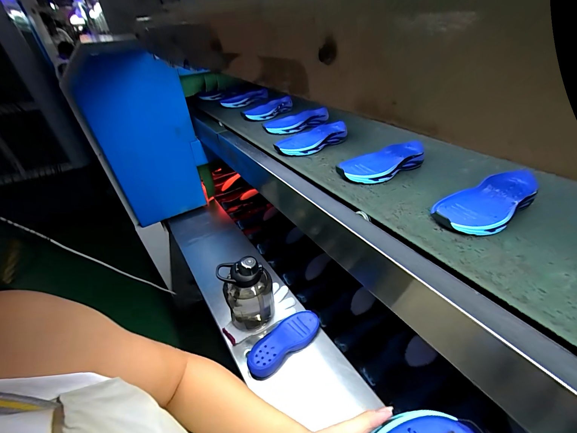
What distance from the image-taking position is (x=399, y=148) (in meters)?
0.605

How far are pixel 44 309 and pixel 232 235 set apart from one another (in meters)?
0.907

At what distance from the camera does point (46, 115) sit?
5.773 feet

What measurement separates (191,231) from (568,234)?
1.106 meters

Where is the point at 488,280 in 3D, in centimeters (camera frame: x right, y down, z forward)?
(26.0, 8.3, 33.0)

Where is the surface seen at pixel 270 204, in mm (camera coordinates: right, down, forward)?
(-95, -59, 1315)

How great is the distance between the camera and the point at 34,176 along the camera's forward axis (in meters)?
1.790

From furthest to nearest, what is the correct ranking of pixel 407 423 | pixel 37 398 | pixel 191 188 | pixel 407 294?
1. pixel 191 188
2. pixel 407 294
3. pixel 407 423
4. pixel 37 398

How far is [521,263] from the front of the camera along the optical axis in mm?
350

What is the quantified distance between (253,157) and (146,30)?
386 mm

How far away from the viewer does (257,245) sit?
1.062 metres

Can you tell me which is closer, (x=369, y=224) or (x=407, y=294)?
(x=369, y=224)

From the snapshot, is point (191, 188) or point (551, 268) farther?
point (191, 188)

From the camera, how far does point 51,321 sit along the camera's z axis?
7.07 inches

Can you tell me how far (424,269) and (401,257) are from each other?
3.3 cm

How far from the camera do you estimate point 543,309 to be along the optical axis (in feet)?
0.970

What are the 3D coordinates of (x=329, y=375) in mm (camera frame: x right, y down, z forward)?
(100, 390, 626)

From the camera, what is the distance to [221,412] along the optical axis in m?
0.297

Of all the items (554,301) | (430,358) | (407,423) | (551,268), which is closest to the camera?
(407,423)

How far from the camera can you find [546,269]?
13.38 inches

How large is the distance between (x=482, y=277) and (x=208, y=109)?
1.030 metres

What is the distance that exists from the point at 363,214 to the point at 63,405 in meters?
0.424

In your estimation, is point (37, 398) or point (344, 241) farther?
point (344, 241)
